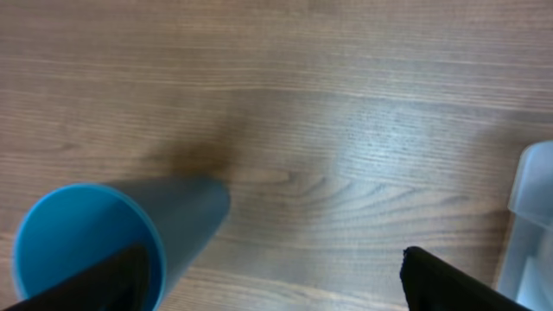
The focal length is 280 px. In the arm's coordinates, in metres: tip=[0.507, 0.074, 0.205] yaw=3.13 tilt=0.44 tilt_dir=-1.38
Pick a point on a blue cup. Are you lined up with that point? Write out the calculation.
Blue cup: at (162, 212)
Where the gripper would land: (294, 183)
Error right in the image ≈ -0.074 m
Error up in the image ≈ -0.002 m
Image right, in the arm's axes = (cos(yaw), sin(yaw)) = (cos(3.13), sin(3.13)) = (-1.000, 0.012)
Image up, in the arm's axes = (-sin(yaw), cos(yaw)) = (-0.012, -1.000)
Move = error right × image right + error up × image up = -0.074 × (-1.000, 0.012) + (-0.002) × (-0.012, -1.000) = (0.074, 0.001) m
Goal = tip + move = (0.507, 0.074) + (0.074, 0.001) = (0.581, 0.075) m
Distance to move = √(0.074² + 0.001²) = 0.074 m
Lined up (within 0.02 m)? 0.074 ≥ 0.02, so no
